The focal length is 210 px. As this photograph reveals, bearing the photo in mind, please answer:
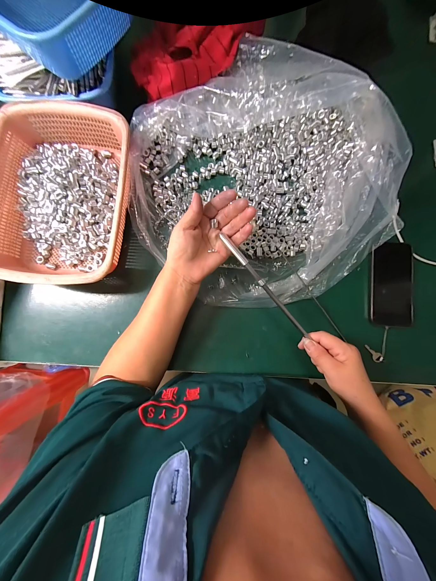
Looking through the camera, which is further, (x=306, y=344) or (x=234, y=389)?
(x=306, y=344)

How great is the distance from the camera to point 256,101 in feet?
1.31

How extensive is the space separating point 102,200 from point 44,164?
0.12 m

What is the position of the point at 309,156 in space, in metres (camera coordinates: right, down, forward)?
(0.175, -0.255, 0.403)

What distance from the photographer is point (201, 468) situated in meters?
0.15

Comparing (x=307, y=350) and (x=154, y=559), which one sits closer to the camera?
(x=154, y=559)

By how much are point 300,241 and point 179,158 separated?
0.28m

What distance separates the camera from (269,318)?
0.39 meters

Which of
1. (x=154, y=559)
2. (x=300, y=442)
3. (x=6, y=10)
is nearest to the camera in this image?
(x=154, y=559)

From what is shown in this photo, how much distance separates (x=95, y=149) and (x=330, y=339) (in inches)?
21.22

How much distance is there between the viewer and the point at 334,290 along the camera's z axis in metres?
0.54

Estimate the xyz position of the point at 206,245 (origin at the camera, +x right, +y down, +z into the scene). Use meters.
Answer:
(-0.017, -0.070, 0.328)

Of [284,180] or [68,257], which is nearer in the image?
[68,257]

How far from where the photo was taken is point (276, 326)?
1.275ft

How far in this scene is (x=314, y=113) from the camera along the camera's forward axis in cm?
38.9

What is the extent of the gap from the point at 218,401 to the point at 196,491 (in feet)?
0.30

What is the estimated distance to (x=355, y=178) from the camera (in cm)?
38.0

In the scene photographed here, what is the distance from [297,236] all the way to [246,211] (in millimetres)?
153

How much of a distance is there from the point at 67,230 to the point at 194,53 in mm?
375

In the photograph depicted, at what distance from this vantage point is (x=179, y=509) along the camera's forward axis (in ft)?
0.43

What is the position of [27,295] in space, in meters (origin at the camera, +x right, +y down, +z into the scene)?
(-0.350, 0.009, 0.388)

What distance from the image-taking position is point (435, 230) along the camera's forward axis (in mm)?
503

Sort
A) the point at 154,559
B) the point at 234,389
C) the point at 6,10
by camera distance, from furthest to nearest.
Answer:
1. the point at 6,10
2. the point at 234,389
3. the point at 154,559
